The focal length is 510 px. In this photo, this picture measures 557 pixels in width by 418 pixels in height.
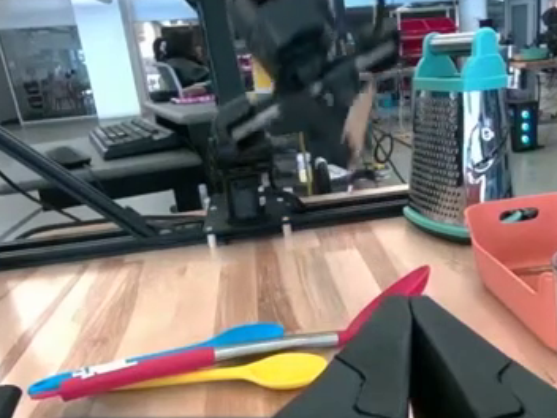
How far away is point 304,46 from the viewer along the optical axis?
0.443 meters

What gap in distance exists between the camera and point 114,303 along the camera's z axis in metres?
0.616

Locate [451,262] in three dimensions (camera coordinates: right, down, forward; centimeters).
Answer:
(20.8, 6.4, 59.3)

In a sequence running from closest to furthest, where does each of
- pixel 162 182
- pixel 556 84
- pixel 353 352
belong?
pixel 353 352
pixel 162 182
pixel 556 84

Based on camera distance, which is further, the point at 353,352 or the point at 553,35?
the point at 553,35

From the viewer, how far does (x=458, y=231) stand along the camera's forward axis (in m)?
0.641

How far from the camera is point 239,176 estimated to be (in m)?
0.766

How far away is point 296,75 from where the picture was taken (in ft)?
1.481

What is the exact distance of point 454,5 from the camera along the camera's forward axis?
15.663ft

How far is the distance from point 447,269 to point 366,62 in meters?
0.260

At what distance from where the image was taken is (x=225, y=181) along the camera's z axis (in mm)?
773

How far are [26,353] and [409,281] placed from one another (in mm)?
374

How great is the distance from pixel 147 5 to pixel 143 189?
4.313 meters

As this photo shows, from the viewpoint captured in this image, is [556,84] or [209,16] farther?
[556,84]

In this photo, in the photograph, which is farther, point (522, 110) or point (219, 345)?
point (522, 110)

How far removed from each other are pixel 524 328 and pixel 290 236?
1.290 ft

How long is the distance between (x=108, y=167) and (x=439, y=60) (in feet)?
2.312

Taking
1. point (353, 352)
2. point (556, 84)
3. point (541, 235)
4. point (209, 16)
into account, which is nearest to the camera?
point (353, 352)

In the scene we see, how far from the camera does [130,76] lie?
507.4 cm

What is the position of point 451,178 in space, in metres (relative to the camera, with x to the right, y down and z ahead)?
(0.226, -0.040, 0.647)

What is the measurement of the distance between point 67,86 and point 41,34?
18.31 inches

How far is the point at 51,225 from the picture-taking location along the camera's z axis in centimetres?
93.2

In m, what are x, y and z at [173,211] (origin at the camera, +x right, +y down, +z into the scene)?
(-0.219, 0.007, 1.151)
